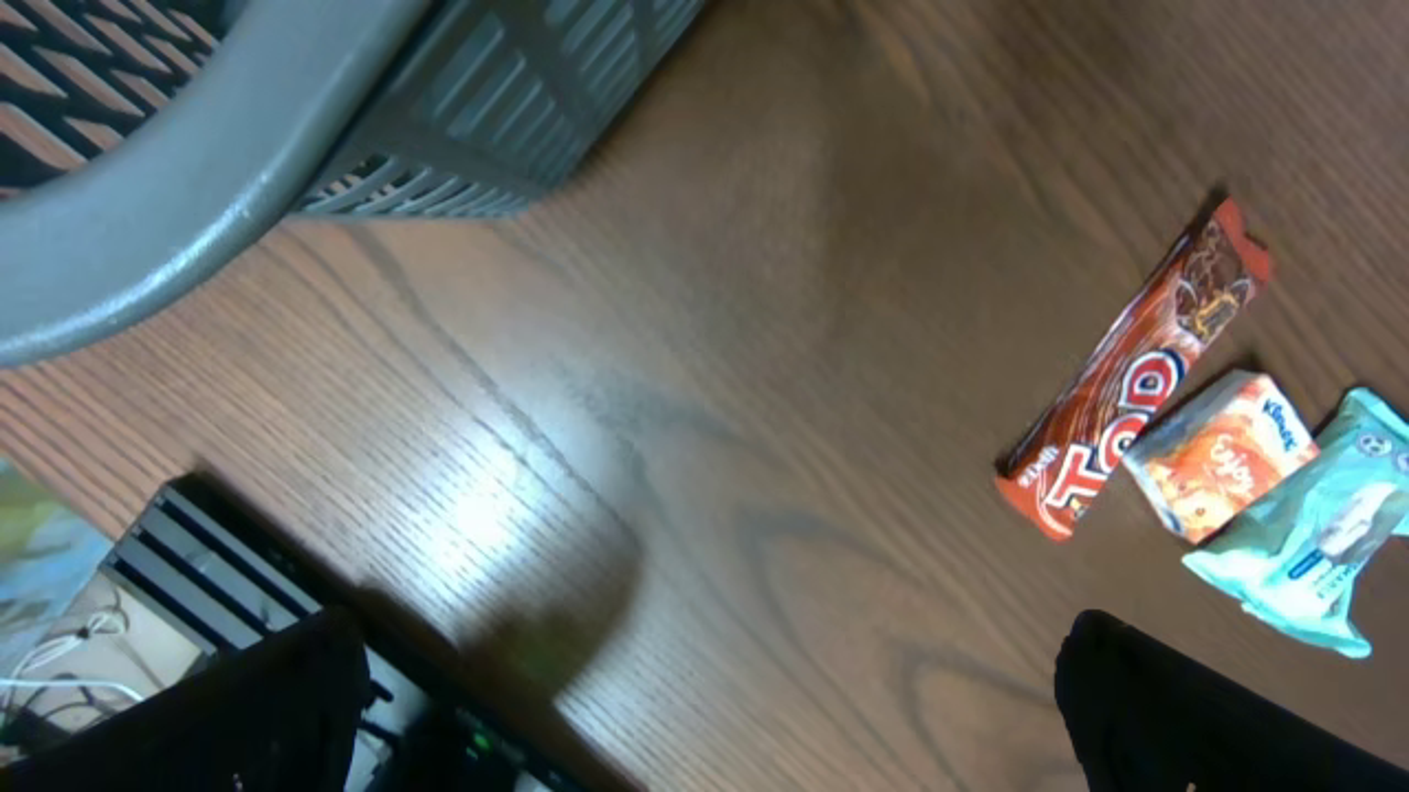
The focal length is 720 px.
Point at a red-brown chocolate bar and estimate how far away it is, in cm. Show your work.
Position in the image: (1211, 276)
Endpoints: (1024, 513), (1245, 236)
Size in the image = √((1245 − 1024)² + (513 − 236)²) = 354 px
Actual size ≈ 17.0 cm
Distance from the camera = focal length × actual size / size in the image = 720 × 17.0 / 354 = 34.6 cm
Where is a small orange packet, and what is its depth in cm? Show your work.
Position in the image: (1211, 460)
Endpoints: (1152, 504), (1288, 404)
Size in the image = √((1288 − 1152)² + (504 − 404)²) = 169 px
Actual size ≈ 7.7 cm
Distance from the camera = focal length × actual size / size in the image = 720 × 7.7 / 169 = 32.8 cm
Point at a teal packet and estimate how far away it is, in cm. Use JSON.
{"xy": [1293, 548], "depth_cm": 33.5}
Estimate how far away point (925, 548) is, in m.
0.37
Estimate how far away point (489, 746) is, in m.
0.36
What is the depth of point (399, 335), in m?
0.36
